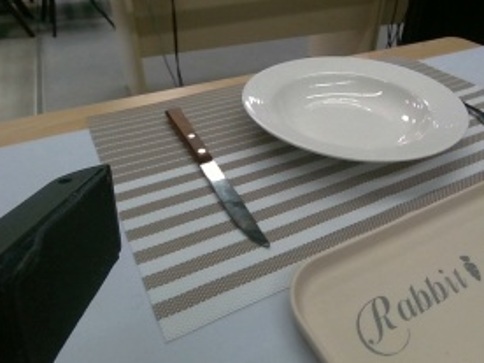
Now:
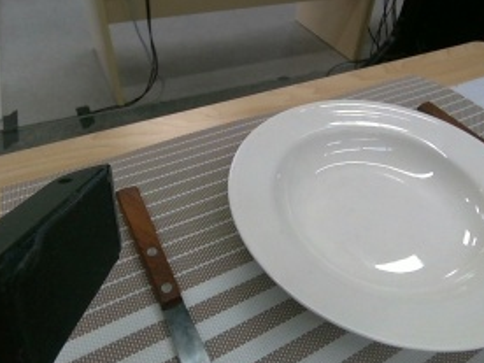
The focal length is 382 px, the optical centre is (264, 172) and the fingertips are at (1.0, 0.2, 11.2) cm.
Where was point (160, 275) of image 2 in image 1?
[197, 145]
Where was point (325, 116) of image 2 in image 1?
[310, 68]
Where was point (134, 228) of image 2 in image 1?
[179, 127]
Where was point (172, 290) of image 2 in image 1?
[206, 152]
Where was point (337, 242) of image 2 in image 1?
[321, 134]
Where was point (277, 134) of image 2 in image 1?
[275, 76]
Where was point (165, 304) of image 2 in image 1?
[201, 160]
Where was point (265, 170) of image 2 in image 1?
[268, 93]
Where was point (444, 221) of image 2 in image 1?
[396, 119]
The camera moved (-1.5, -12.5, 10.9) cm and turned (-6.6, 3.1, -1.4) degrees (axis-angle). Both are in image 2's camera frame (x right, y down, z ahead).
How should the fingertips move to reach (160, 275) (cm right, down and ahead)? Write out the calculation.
Same point in image 1: (197, 145)
Lens distortion: small
Corrected for the turn = (197, 145) rotated by (6.6, -3.1, 1.4) degrees = (175, 98)
Parallax in y = 98 - 275 = -177 px
Pixels from centre = 98 - 172 = -74 px
Depth = (focal length * move down - pixels from centre * move ahead) / parallax = (382 * (-12.5) - (-74) * 10.9) / (-177) = (-4775 - (-806.6)) / (-177) = -3968.4 / (-177) = 22.4 cm
Right of the camera = (x - centre x) * depth / focal length = (160 - 264) * 22.4 / 382 = -6.1 cm
Down from the camera = (y - centre y) * depth / focal length = (275 - 172) * 22.4 / 382 = 6.0 cm
Offset = (right, down, depth) - fingertips = (-6.1, 6.0, 22.4) - (1.0, 0.2, 11.2) = (-7.1, 5.8, 11.2) cm
Would closing now pinch that exact spot? no
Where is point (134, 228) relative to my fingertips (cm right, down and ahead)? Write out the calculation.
Same point in image 1: (179, 127)
Lens distortion: small
Corrected for the turn = (179, 127) rotated by (6.6, -3.1, 1.4) degrees = (157, 78)
Parallax in y = 78 - 228 = -150 px
Pixels from centre = 78 - 172 = -94 px
Depth = (focal length * move down - pixels from centre * move ahead) / parallax = (382 * (-12.5) - (-94) * 10.9) / (-150) = (-4775 - (-1024.6)) / (-150) = -3750.4 / (-150) = 25.0 cm
Right of the camera = (x - centre x) * depth / focal length = (134 - 264) * 25.0 / 382 = -8.5 cm
Down from the camera = (y - centre y) * depth / focal length = (228 - 172) * 25.0 / 382 = 3.7 cm
Offset = (right, down, depth) - fingertips = (-8.5, 3.7, 25.0) - (1.0, 0.2, 11.2) = (-9.5, 3.5, 13.8) cm
Would closing now pinch that exact spot? no
